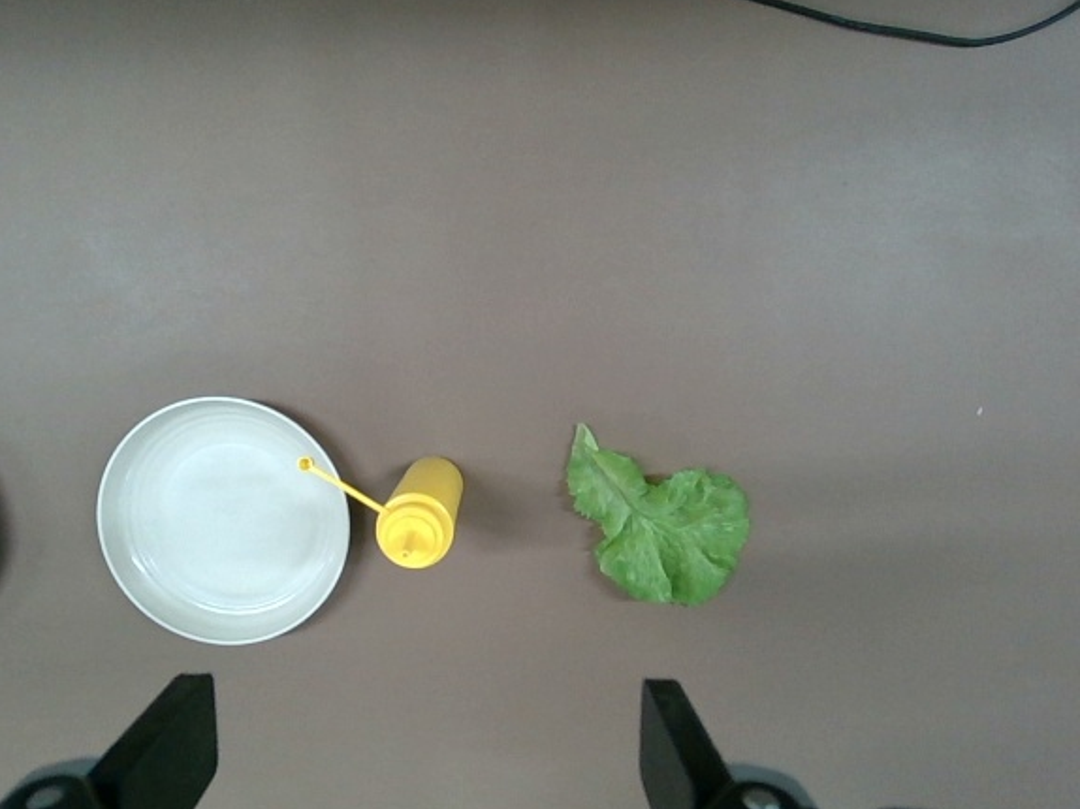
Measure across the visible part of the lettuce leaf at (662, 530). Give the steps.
Actual size ≈ 14.0 cm
Edges: (573, 498), (737, 557)
Apparent size = √((737 - 573)² + (557 - 498)²) = 174 px
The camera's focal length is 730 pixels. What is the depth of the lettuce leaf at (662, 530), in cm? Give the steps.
Depth = focal length × actual size / apparent size = 730 × 14.0 / 174 = 58.7 cm
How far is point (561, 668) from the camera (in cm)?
60.0
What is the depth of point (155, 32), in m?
0.540
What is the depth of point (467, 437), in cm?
57.7
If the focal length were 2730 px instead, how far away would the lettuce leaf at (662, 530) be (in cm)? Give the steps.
Depth = focal length × actual size / apparent size = 2730 × 14.0 / 174 = 219.7 cm
